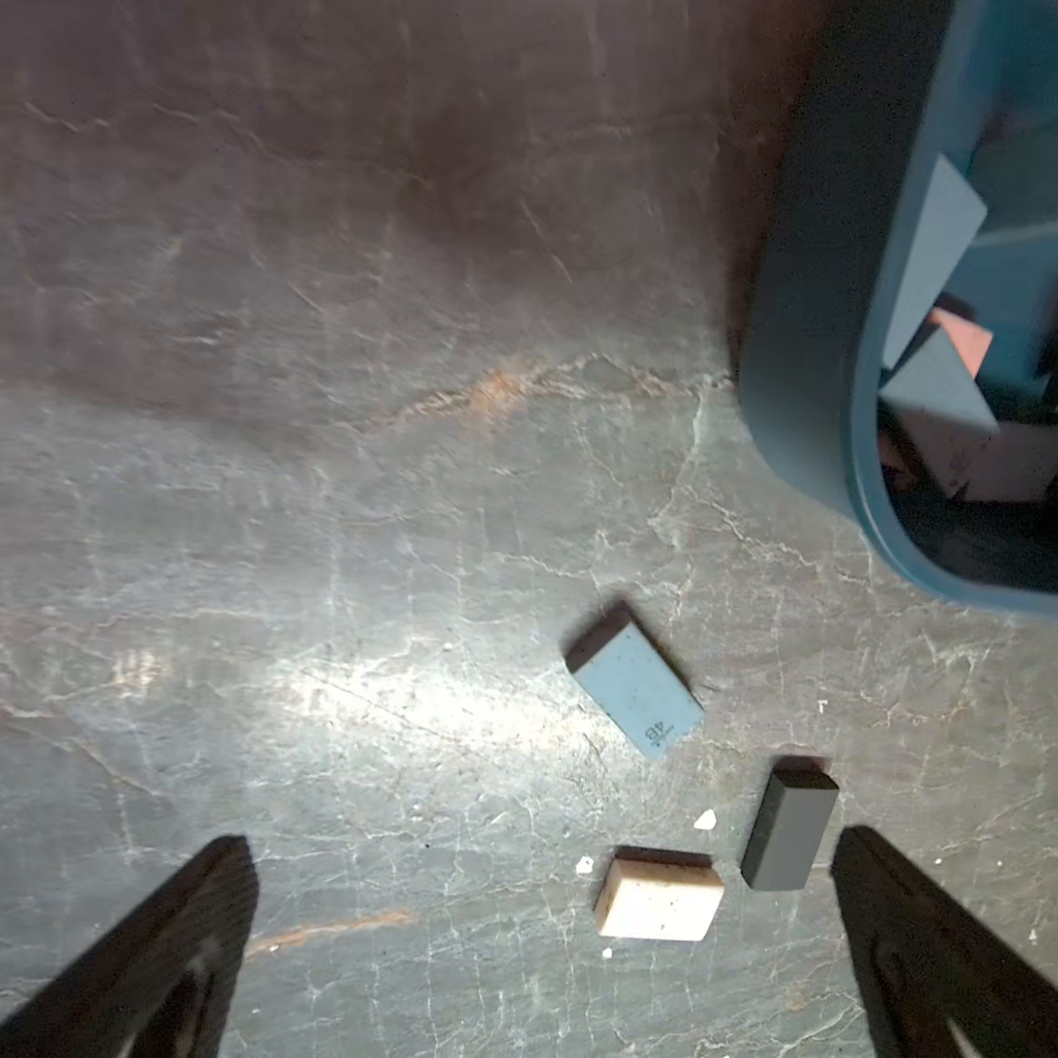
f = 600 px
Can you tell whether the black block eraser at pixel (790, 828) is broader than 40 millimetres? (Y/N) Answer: N
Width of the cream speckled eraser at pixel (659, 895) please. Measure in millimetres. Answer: 28
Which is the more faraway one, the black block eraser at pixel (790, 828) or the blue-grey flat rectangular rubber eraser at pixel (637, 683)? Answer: black block eraser
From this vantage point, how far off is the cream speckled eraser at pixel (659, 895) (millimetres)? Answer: 216
